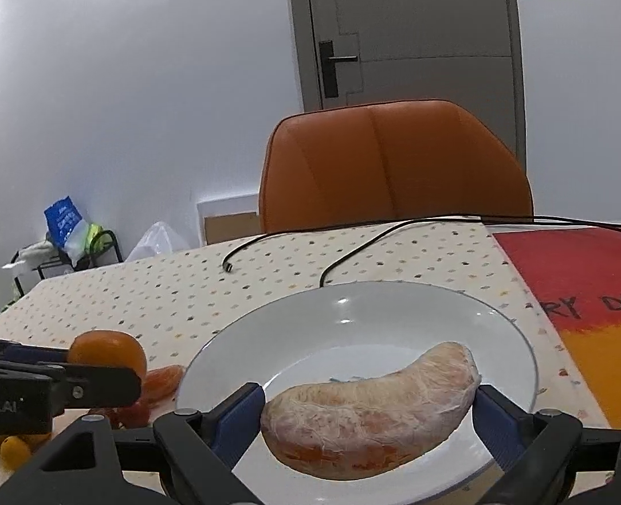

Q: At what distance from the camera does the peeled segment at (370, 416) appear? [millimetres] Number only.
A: 122
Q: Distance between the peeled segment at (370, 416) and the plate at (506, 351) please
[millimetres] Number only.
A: 147
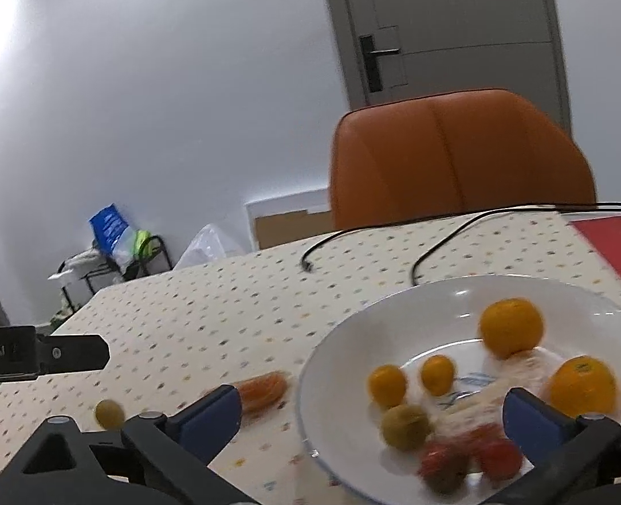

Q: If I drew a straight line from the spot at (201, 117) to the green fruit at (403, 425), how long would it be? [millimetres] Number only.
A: 1797
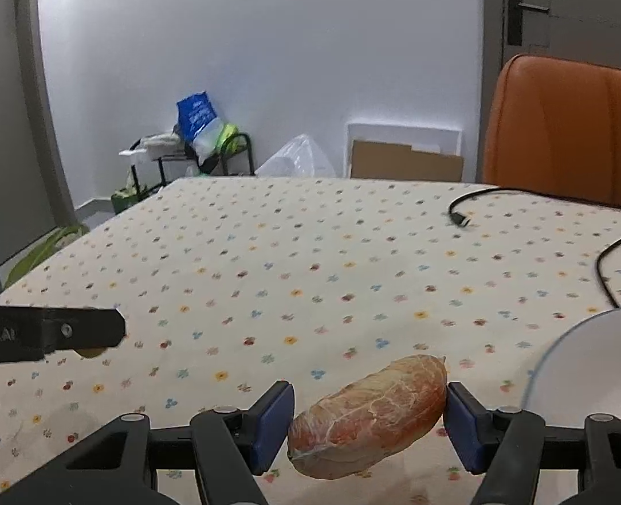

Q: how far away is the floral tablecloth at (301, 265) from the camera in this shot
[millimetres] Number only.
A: 335
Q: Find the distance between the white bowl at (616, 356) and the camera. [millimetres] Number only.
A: 173
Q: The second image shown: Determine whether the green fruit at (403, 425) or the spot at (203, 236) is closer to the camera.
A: green fruit at (403, 425)
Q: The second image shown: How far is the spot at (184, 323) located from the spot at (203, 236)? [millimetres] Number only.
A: 1376
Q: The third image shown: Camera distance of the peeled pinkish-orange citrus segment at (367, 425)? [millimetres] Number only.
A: 114
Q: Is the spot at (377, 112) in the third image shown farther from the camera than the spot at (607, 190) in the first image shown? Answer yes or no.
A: yes
